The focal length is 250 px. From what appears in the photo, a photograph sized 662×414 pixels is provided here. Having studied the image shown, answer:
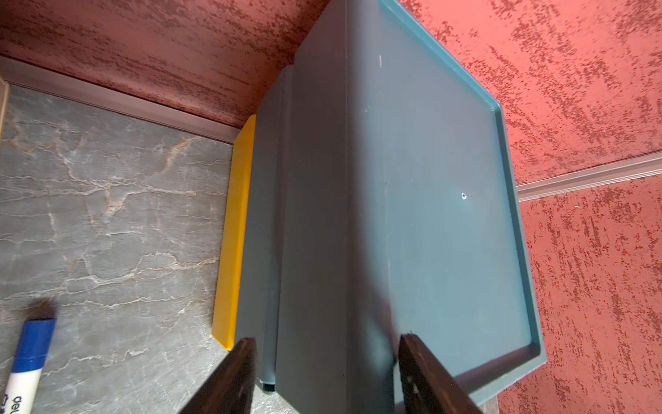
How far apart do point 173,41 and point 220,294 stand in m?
0.215

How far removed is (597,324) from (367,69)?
723 millimetres

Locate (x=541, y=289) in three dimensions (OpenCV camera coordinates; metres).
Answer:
(0.498, 0.183, 0.588)

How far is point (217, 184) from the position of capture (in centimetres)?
28.4

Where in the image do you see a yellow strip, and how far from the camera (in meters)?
(232, 237), 0.234 meters

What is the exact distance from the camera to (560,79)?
266 mm

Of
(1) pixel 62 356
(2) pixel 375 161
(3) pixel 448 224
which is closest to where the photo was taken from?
(2) pixel 375 161

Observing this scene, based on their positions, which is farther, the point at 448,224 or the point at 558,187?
the point at 558,187

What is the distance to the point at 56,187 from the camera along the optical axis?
0.672 ft

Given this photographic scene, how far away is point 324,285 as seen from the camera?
10.6cm

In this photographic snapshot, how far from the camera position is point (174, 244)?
24.7cm

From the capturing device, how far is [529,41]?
21.9 cm

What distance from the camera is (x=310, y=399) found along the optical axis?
10.1 cm

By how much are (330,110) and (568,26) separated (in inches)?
9.08

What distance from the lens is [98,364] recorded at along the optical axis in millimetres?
200

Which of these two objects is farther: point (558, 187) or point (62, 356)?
point (558, 187)

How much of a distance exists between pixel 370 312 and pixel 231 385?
0.049m

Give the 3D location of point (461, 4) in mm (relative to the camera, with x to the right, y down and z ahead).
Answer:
(97, -142, 186)
